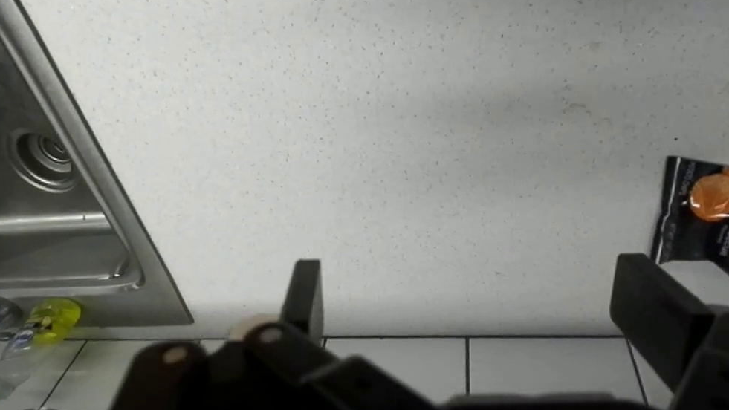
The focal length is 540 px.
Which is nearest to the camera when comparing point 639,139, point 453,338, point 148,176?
point 639,139

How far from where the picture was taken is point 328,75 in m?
0.536

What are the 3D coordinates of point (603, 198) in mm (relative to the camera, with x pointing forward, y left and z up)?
(576, -253, 7)

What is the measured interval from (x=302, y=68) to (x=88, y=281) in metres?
0.498

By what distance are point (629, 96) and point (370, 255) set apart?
0.336 m

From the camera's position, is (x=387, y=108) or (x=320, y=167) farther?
(x=320, y=167)

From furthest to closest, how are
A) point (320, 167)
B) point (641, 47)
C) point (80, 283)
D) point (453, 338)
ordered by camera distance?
1. point (80, 283)
2. point (453, 338)
3. point (320, 167)
4. point (641, 47)

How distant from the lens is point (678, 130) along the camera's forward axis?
0.519m

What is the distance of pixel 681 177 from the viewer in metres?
0.537

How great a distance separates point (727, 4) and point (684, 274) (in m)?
0.305

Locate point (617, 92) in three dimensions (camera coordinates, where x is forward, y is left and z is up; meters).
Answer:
(0.505, -0.235, 0.104)

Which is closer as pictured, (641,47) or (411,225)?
(641,47)

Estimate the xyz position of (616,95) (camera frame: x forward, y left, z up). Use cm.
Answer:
(50.7, -23.4, 10.2)

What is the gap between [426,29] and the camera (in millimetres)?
496

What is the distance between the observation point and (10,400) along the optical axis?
0.802 metres

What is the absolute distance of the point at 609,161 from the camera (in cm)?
54.9

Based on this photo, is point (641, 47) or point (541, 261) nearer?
point (641, 47)

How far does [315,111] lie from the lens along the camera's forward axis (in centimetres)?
56.3

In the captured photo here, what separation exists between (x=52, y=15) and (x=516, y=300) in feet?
1.993

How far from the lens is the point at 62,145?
641mm

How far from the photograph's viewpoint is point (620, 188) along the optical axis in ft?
1.856

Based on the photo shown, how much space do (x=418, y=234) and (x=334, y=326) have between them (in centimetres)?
21.6

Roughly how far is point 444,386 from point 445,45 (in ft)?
1.387
